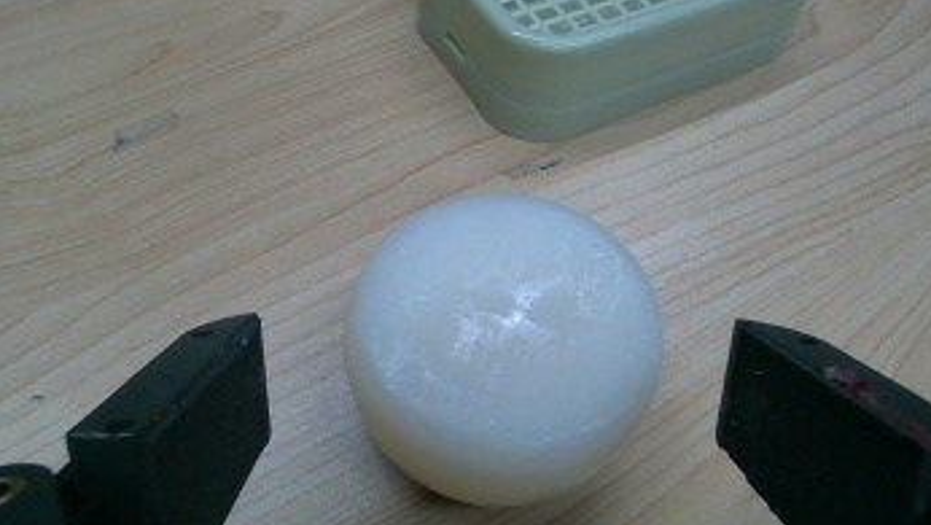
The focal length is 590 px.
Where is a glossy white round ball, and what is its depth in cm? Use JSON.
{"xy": [504, 345], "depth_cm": 10.8}
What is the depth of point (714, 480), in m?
0.135
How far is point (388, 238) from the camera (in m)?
0.127
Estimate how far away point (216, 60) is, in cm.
20.7
